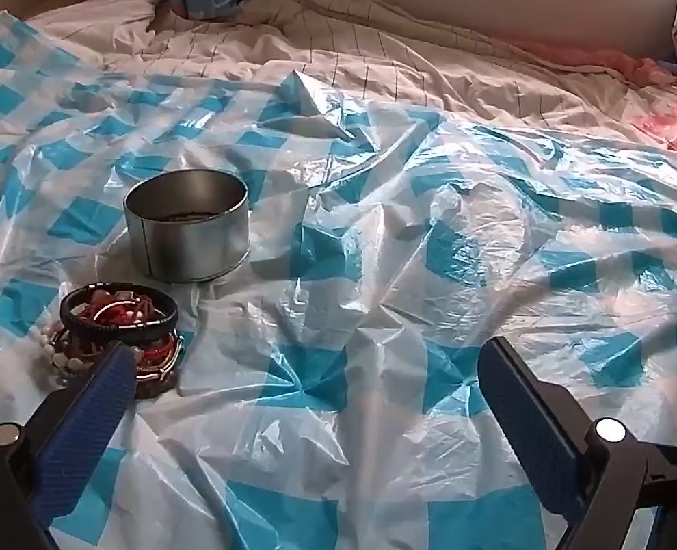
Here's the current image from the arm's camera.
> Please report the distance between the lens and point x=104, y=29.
Looks like 66 cm.
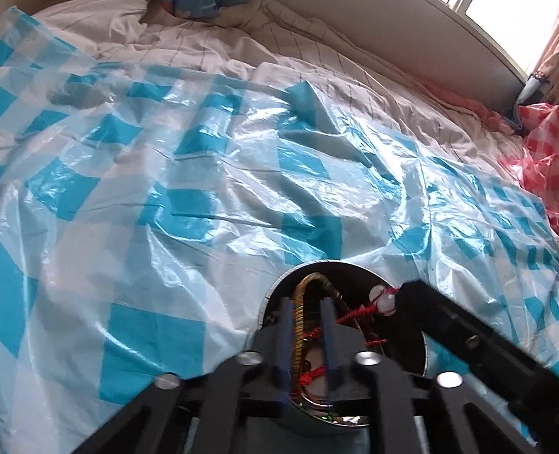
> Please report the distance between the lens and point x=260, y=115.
Looks like 35 cm.
